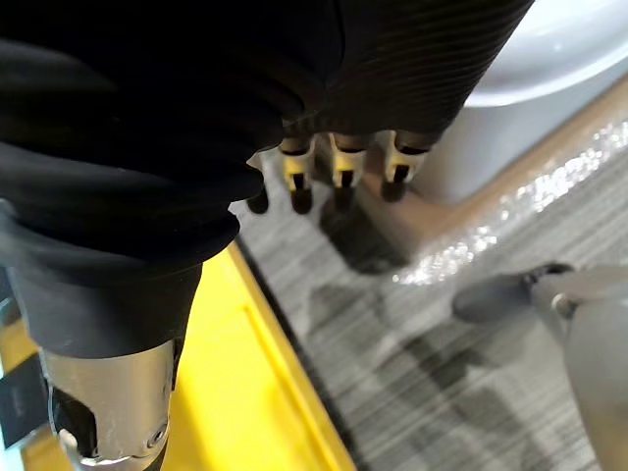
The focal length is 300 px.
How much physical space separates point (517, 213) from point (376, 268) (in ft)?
0.849

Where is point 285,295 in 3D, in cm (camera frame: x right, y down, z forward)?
(-4.6, 10.1, 61.6)

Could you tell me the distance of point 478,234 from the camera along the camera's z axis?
1.736 ft

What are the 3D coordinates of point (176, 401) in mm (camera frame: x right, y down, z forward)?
(-185, 218, 418)

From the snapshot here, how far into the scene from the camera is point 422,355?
0.528 metres

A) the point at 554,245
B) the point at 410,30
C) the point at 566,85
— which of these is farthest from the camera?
the point at 554,245

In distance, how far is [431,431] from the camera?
50.5 cm

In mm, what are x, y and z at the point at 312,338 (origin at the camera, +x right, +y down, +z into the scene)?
(11, 179, 586)

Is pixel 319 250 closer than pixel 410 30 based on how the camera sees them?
No

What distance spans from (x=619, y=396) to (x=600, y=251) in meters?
0.415

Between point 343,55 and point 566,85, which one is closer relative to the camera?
point 343,55

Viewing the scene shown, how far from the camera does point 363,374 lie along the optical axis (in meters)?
0.549

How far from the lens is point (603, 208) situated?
1.555 ft

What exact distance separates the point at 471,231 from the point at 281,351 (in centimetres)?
39.5

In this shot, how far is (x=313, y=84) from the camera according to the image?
0.061 meters

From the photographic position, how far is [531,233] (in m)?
0.502

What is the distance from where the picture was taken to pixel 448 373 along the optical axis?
51.2cm

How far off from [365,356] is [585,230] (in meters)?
0.422

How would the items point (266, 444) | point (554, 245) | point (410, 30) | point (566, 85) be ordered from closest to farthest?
1. point (410, 30)
2. point (566, 85)
3. point (266, 444)
4. point (554, 245)

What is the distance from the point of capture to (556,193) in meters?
0.499

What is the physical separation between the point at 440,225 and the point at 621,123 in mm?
377

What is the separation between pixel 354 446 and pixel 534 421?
11.61 inches

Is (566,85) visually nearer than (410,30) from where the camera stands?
No
